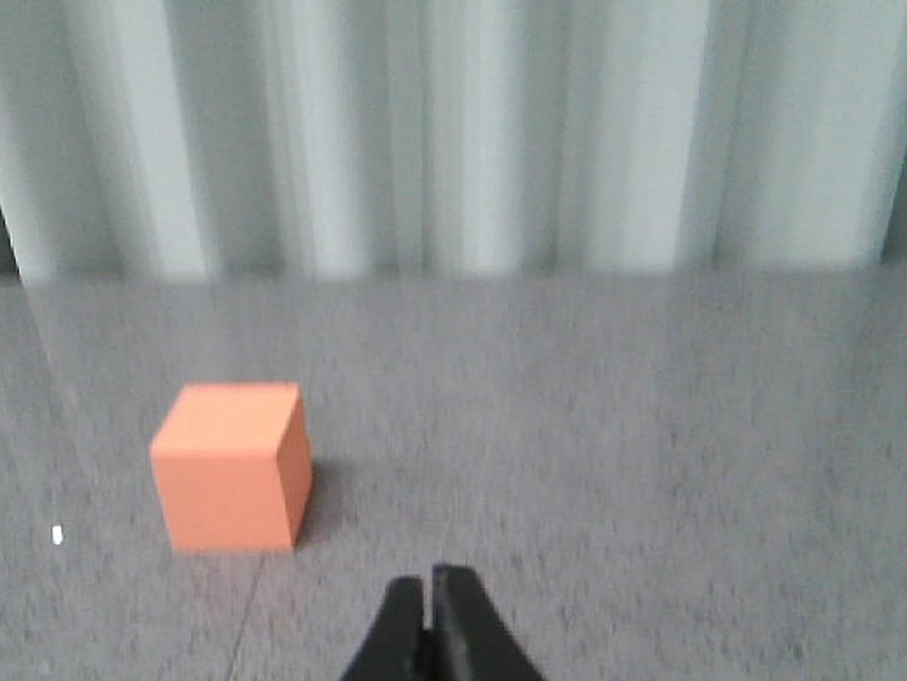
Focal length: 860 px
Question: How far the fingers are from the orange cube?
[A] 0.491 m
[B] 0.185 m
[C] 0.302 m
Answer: [C]

